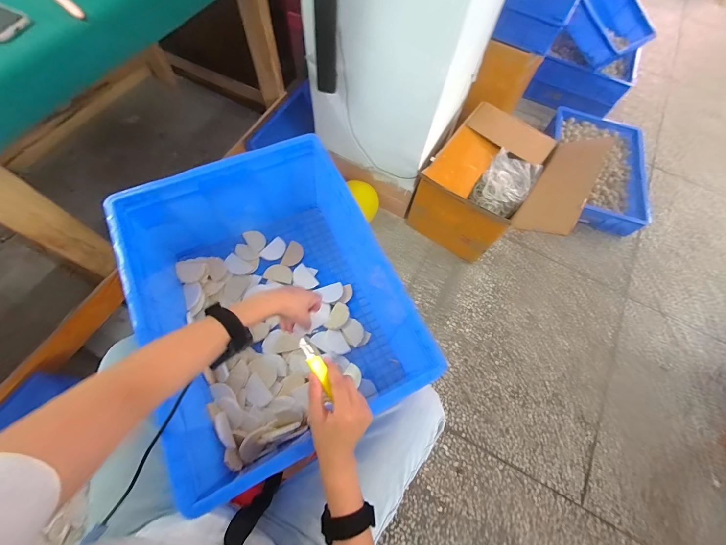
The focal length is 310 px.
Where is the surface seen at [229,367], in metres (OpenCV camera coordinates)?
(-0.267, 0.191, 0.622)

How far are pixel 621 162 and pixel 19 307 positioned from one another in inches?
99.29

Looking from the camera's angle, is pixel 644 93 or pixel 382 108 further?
pixel 644 93

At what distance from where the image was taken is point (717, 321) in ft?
3.90

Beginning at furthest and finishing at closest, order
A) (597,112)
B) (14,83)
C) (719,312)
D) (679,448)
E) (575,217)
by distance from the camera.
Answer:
(597,112), (719,312), (679,448), (575,217), (14,83)

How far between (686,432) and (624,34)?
1.69 metres

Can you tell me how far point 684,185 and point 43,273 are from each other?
269.8 centimetres

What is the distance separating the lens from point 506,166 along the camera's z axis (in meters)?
1.12

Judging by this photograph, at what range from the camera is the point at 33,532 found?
200 millimetres

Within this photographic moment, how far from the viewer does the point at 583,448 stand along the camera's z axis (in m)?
1.02

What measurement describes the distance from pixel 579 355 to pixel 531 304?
9.42 inches

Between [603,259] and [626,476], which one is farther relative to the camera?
[603,259]

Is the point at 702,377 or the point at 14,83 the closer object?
the point at 14,83

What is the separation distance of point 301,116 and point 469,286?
3.178 ft

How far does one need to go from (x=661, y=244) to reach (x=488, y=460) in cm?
119.1

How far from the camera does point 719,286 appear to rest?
124.4cm

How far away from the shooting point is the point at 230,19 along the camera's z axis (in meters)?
1.46

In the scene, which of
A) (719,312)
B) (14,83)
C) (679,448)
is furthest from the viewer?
(719,312)

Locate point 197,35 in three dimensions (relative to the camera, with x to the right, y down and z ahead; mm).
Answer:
(-768, -1102, 1439)

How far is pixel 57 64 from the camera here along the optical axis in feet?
2.01

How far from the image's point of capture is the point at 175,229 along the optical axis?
2.188 ft

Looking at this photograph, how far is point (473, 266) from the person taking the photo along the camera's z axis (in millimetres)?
1280

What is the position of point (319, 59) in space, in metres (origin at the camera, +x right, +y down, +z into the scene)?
(-0.120, -0.587, 0.852)
